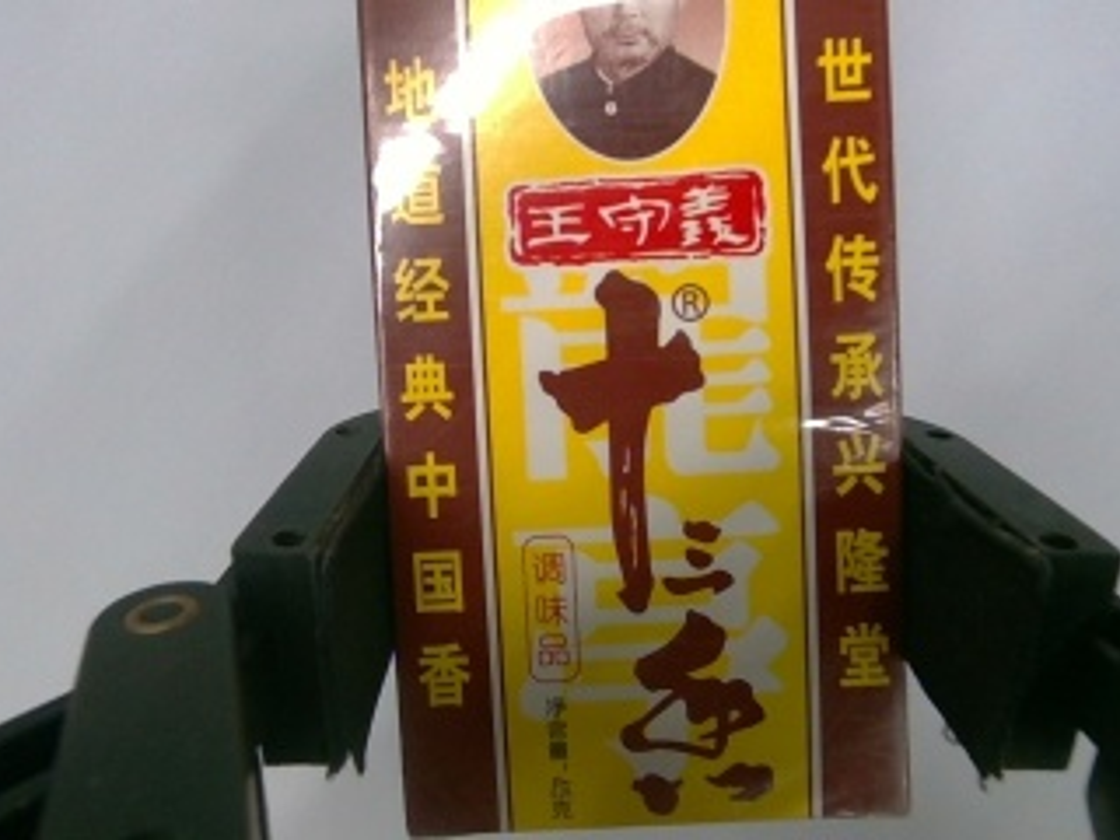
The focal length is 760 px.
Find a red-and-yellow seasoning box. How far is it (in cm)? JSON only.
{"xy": [631, 148], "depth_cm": 7.5}
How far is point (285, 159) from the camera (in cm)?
15.6
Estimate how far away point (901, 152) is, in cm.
13.8
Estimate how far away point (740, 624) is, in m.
0.08
